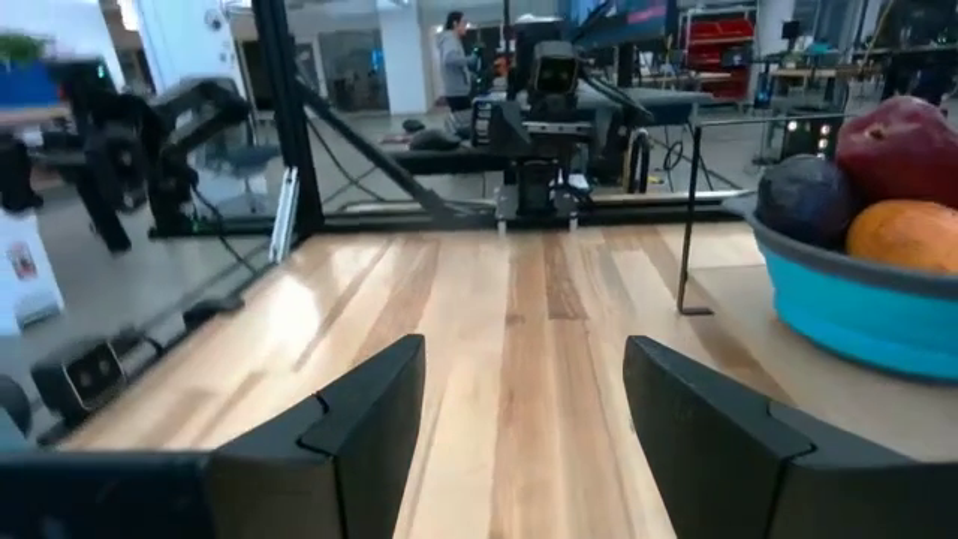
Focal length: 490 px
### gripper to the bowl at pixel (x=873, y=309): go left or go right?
right

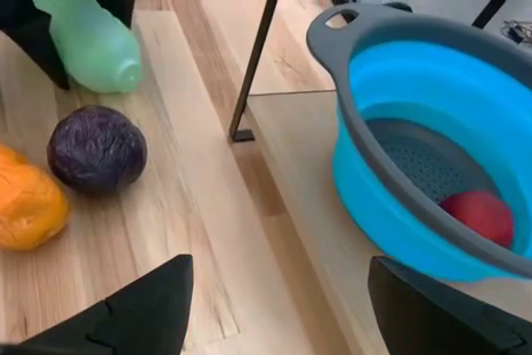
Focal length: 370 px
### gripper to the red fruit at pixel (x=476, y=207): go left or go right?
right

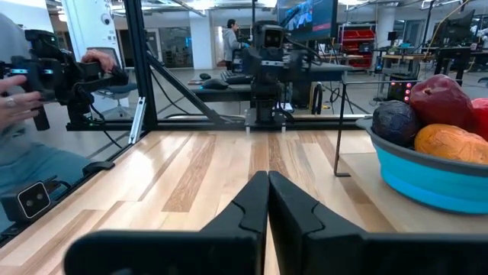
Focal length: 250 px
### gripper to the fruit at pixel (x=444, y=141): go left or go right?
right

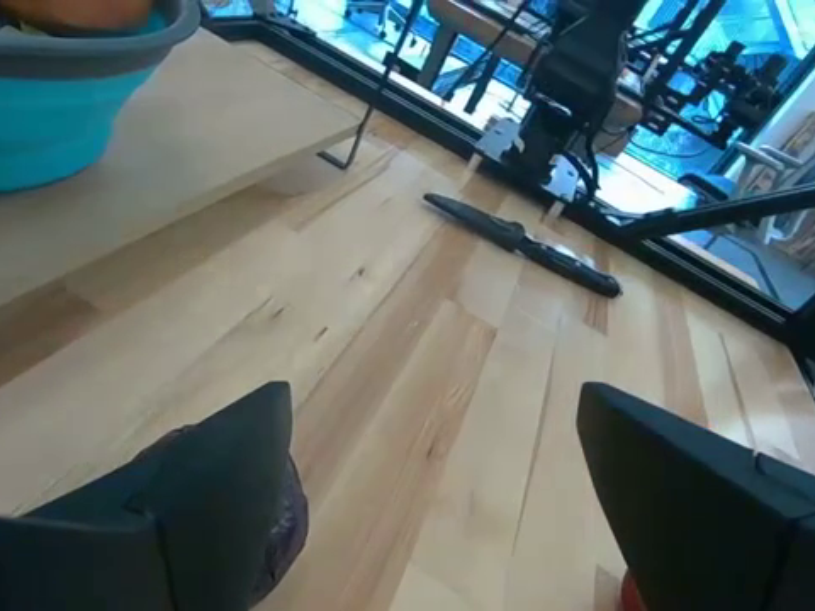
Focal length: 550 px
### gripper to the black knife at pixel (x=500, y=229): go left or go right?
right

